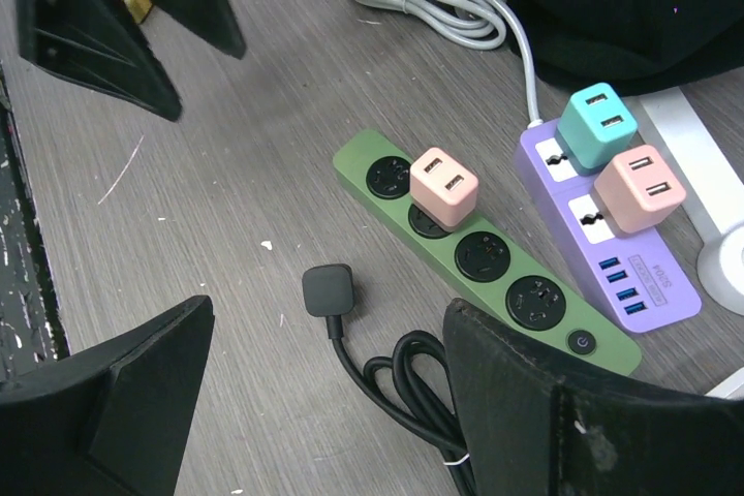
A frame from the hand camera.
If you slide a card upward over the picture from the bottom, which of the pink plug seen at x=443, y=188 or the green power strip seen at x=507, y=284 disappears sooner?
(a) the green power strip
(b) the pink plug
Answer: (a) the green power strip
One person says the pink plug is left of the purple strip seen at x=647, y=299 in the camera view; another says right. Which word did the correct person use: left or right?
(a) left
(b) right
Answer: (a) left
Going by the picture, should the purple strip seen at x=647, y=299 be shifted left or right to make it less off-centre?
(a) left
(b) right
Answer: (a) left
